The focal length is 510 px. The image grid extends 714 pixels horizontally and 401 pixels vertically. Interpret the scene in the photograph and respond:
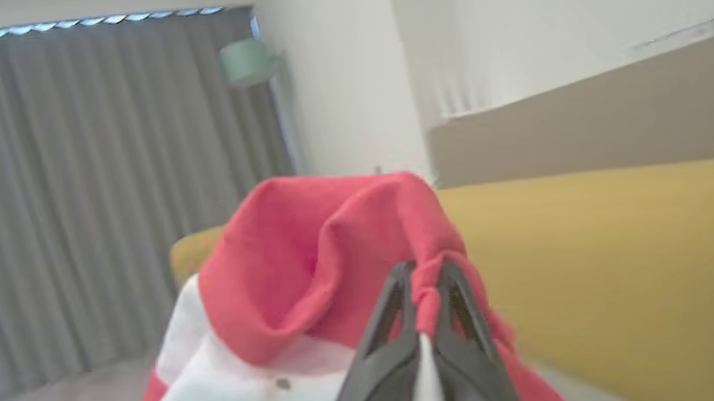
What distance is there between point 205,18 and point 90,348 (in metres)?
2.22

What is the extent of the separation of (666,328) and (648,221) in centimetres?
16.9

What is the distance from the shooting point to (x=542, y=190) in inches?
41.17

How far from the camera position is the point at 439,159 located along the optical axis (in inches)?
73.19

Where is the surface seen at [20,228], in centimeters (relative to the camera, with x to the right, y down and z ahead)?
(-192.6, 17.1, 312.0)

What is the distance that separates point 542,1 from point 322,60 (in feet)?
4.41

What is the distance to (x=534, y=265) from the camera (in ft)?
3.26

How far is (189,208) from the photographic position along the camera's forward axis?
345.0cm

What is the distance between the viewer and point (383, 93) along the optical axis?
6.979 ft

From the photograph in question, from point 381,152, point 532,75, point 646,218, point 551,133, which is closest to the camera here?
point 646,218

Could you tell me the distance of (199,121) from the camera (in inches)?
137.91

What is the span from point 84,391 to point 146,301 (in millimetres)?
687

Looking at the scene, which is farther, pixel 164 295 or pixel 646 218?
pixel 164 295

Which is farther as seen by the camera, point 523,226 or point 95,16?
point 95,16

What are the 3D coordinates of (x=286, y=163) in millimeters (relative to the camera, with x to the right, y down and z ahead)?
(-479, -250, 3665)

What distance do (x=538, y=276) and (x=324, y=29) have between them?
6.255 ft

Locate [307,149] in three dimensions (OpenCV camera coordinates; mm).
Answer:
(-301, -317, 3295)

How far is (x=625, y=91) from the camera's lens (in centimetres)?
106.3

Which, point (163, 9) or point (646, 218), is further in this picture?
point (163, 9)

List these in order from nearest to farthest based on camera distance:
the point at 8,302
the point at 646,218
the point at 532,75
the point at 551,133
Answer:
the point at 646,218 < the point at 551,133 < the point at 532,75 < the point at 8,302

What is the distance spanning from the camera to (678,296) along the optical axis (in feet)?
2.26

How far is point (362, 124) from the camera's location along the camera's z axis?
7.914 ft

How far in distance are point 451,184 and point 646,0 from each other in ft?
2.74
